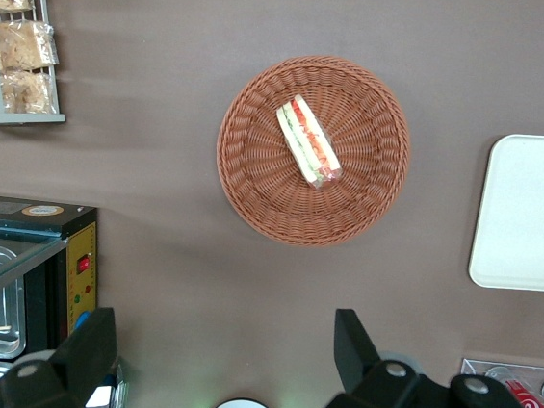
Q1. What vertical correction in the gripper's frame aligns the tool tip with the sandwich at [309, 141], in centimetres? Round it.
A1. 6 cm up

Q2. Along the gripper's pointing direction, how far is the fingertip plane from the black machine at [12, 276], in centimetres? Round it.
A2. 27 cm

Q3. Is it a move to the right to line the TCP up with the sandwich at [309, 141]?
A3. yes

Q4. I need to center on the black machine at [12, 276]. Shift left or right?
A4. left

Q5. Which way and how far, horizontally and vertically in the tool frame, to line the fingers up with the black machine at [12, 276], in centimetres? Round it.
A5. 28 cm to the left, 9 cm down

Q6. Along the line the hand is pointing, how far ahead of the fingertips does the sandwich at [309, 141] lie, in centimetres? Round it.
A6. 38 cm

